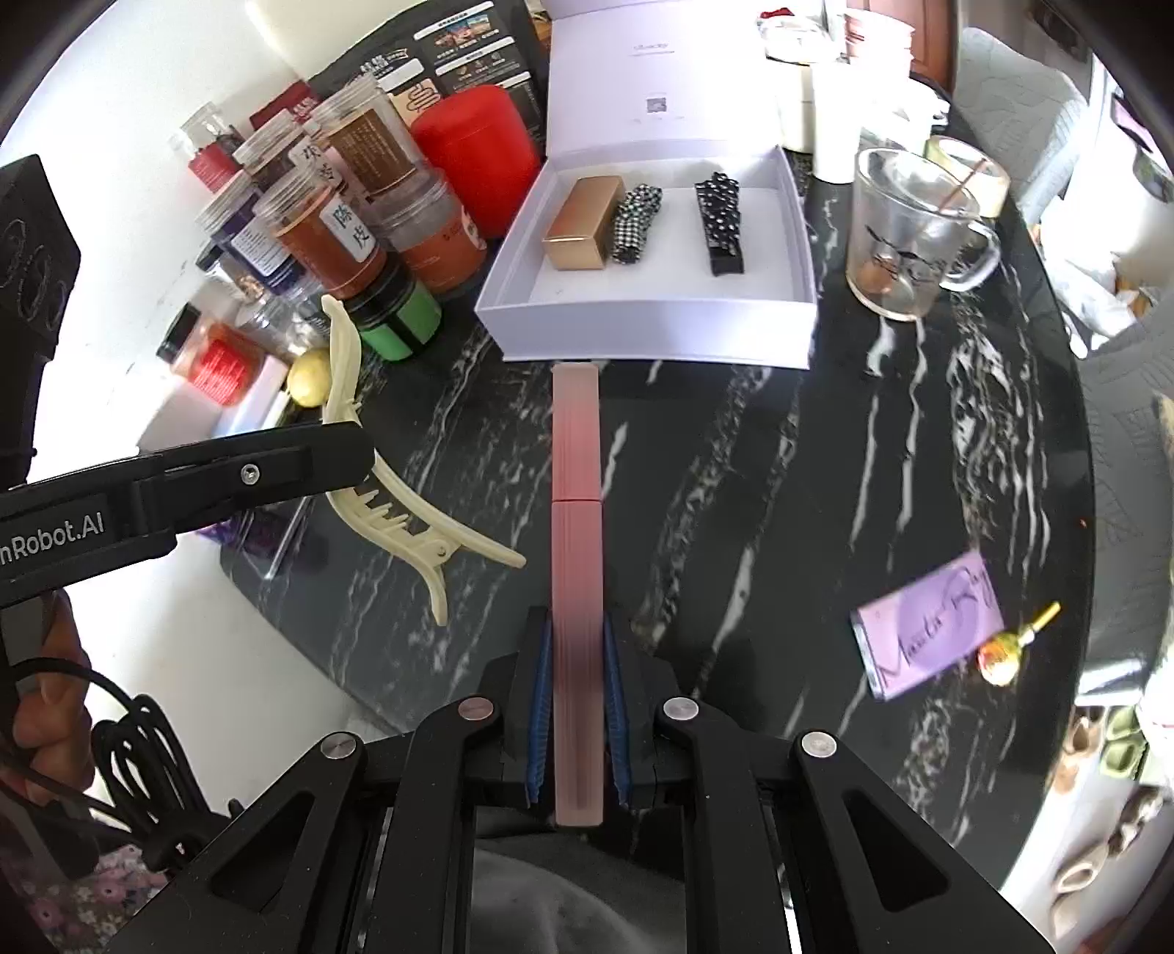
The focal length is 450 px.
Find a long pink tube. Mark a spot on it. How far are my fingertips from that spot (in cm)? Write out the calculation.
Where the fingertips would meet: pixel (581, 625), depth ≈ 12.9 cm
Long pink tube: pixel (579, 515), depth ≈ 11.9 cm
Forward = object depth - fingertip depth = 11.9 - 12.9 = -1.0 cm
Right of the fingertips ≈ -0.1 cm
Down from the fingertips ≈ -3.3 cm
Total distance = sqrt(forward^2 + right^2 + down^2) = sqrt((-1.0)^2 + (-0.1)^2 + (-3.3)^2) = 3.4 cm
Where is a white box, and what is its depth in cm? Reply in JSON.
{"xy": [644, 334], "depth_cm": 27.7}
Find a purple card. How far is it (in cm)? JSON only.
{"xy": [928, 624], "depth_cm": 17.7}
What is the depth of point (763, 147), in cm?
28.4
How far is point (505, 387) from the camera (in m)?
0.328
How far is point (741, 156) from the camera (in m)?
0.301
